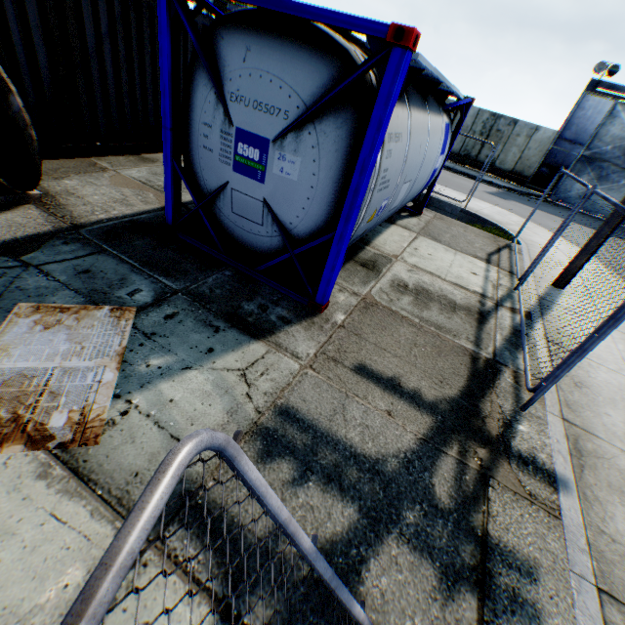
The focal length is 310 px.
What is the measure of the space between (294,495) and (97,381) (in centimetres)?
196

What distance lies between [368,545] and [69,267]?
4343 millimetres

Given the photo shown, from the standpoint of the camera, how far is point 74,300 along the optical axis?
3.42 meters

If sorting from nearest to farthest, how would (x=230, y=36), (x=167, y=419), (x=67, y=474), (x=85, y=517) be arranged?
1. (x=85, y=517)
2. (x=67, y=474)
3. (x=167, y=419)
4. (x=230, y=36)

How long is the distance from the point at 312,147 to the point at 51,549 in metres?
3.92

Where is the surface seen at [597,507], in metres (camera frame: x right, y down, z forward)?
(2.71, 1.85, 2.97)

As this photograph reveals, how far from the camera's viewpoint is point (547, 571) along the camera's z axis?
2416 millimetres

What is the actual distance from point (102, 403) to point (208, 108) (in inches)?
139

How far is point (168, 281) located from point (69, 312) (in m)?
1.11

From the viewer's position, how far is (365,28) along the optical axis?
107 inches

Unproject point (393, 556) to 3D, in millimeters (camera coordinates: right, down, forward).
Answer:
(579, 1751, 2246)

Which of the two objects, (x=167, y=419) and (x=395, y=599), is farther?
(x=167, y=419)

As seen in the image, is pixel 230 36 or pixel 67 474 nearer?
pixel 67 474

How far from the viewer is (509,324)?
541cm

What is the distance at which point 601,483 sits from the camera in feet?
10.5

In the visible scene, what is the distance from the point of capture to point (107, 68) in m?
6.29

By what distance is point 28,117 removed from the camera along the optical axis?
4004 mm

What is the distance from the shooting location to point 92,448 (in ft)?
7.60

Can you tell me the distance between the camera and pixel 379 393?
3.44 meters

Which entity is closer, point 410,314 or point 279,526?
point 279,526

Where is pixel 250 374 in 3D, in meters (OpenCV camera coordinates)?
(-0.64, 0.64, 3.21)

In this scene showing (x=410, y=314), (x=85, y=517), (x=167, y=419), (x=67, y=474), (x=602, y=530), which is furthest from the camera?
(x=410, y=314)

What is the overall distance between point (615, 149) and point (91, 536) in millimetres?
27707
